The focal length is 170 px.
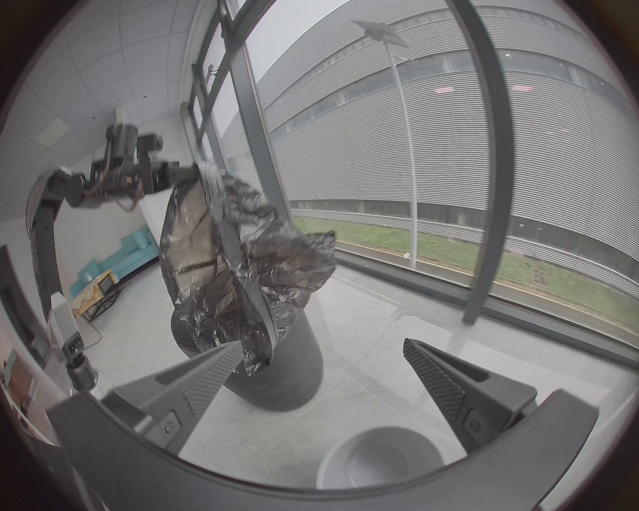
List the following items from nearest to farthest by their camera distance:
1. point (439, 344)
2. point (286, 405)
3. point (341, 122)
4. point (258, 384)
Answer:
1. point (258, 384)
2. point (286, 405)
3. point (439, 344)
4. point (341, 122)

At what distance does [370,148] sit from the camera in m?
0.684

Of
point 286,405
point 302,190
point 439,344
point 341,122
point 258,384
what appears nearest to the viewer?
point 258,384

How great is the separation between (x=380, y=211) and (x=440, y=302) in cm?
53.4

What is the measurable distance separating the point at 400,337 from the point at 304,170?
1113 millimetres

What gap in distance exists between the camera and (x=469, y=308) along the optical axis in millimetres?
529

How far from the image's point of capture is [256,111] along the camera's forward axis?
1.078 m

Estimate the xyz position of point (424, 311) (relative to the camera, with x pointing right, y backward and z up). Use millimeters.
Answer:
(475, -681, -248)

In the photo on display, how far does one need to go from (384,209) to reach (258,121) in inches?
47.85

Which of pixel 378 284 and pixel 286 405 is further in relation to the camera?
pixel 378 284

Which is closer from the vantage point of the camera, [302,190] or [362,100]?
[362,100]

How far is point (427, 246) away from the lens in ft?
2.384

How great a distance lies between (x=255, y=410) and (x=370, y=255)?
97.6 centimetres

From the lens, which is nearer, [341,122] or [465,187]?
[465,187]

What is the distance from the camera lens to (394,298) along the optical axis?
80.4cm

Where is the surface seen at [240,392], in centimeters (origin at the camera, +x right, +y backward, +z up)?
(-20.4, -34.6, -34.9)

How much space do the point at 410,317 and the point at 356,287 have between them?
0.347 meters

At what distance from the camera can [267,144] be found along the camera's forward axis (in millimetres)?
1224

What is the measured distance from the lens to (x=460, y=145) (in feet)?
1.374

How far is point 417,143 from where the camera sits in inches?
20.69

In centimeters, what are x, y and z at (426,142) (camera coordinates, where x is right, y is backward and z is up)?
(39.6, -50.1, 42.3)

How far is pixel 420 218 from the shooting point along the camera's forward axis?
687 mm

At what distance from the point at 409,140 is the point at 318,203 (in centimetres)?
73.0
